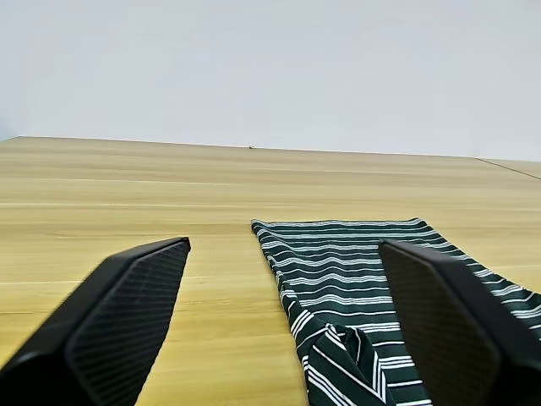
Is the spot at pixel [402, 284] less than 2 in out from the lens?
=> nope
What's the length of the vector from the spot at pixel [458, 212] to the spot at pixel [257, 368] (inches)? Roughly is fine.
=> roughly 20 in
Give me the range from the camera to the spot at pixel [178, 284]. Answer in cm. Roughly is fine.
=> The depth is 9 cm.
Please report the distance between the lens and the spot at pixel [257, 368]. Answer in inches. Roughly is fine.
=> The spot at pixel [257, 368] sits about 8 in away.
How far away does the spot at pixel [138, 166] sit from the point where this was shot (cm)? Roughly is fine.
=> That's 60 cm.
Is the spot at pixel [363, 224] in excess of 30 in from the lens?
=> nope
